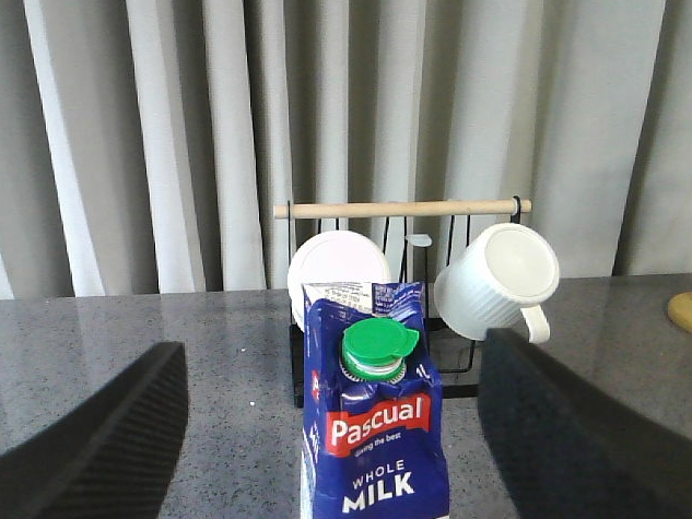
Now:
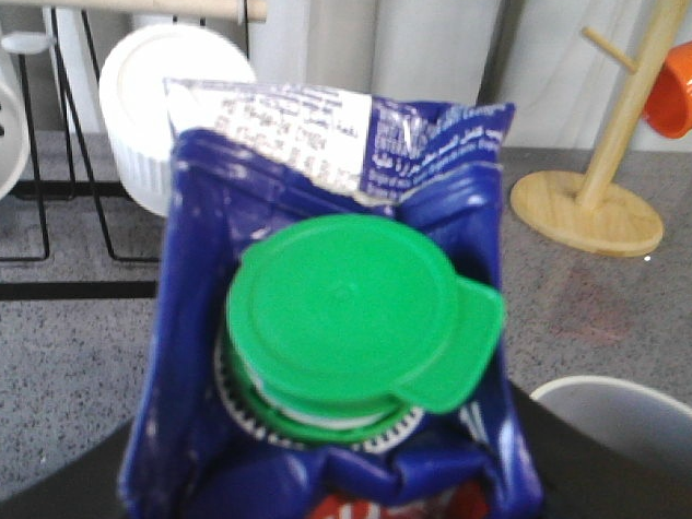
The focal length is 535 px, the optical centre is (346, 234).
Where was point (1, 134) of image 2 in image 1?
hidden
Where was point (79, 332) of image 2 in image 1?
hidden
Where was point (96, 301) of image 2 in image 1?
hidden
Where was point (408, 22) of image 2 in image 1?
[561, 192]
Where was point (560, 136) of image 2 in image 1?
[683, 263]
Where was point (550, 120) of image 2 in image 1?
[674, 252]
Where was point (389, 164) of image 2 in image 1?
moved
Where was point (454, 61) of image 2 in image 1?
[598, 216]
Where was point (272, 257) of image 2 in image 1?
moved
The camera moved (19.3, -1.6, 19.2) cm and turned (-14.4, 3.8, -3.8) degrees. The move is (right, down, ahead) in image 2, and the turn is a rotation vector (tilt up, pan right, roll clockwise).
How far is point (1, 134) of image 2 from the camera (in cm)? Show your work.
Same point in image 1: hidden, so can't triangulate
Estimated depth ≈ 28.2 cm
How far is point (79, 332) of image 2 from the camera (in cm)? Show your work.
Same point in image 1: hidden, so can't triangulate
Estimated depth ≈ 32.4 cm
